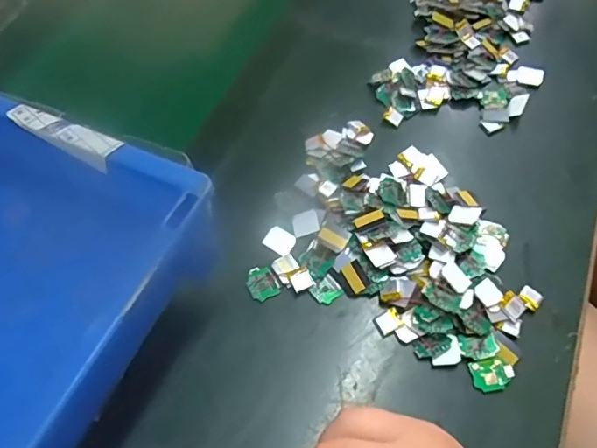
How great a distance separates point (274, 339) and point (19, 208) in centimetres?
18.7

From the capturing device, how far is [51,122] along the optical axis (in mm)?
296

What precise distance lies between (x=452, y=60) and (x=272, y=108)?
17.5 cm

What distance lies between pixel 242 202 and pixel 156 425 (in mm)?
176

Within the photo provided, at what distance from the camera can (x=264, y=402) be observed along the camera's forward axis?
0.339m

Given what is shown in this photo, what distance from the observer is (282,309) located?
36.9 cm

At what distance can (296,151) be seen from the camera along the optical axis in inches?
16.96

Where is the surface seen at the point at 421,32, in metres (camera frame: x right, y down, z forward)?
(0.121, -0.188, 0.507)

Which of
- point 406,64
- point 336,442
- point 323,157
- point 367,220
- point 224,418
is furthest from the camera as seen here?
point 406,64

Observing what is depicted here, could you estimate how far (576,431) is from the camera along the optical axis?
40.0cm

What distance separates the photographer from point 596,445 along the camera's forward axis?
39.5 centimetres

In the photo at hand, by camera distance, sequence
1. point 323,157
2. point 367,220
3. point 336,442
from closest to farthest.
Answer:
point 336,442, point 367,220, point 323,157

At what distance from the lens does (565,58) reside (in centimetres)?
49.2

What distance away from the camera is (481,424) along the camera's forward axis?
32.7cm

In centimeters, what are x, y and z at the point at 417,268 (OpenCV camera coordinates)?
(8.5, 3.2, 37.2)

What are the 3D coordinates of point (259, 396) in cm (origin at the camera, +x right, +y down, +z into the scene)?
(-2.6, 11.4, 34.1)

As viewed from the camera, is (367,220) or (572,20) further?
(572,20)

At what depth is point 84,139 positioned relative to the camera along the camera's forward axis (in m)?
0.285

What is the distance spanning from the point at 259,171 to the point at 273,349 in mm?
149

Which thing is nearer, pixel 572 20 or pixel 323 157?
pixel 323 157

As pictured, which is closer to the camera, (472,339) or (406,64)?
(472,339)

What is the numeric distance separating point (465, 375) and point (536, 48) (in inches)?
13.18

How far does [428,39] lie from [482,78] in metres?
0.063
